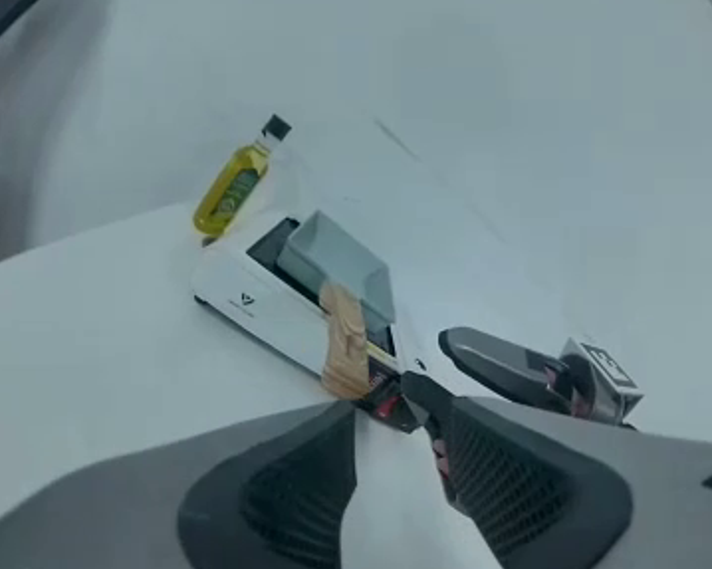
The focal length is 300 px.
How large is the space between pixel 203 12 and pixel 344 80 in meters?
0.30

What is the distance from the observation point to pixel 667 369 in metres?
0.75

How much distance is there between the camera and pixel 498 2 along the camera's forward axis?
38.3 centimetres

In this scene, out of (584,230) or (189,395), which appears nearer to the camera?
(189,395)

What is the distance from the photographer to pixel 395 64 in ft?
1.45

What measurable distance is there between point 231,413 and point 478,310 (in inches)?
20.84

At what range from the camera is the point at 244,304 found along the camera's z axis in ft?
1.04

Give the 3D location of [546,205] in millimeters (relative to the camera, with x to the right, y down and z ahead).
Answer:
(394, -162, 532)

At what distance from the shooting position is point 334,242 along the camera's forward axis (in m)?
0.52

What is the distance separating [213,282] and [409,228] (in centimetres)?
36.6

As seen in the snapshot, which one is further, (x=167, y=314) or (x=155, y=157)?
(x=155, y=157)

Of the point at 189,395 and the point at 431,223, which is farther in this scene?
the point at 431,223

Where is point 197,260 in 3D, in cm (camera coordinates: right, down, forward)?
(-21.6, -2.9, 39.1)

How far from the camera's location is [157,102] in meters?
0.46

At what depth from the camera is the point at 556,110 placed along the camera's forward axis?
0.46 metres

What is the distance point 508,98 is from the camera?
0.45 m

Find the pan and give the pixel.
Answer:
(344,268)

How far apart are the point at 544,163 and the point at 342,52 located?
0.45m
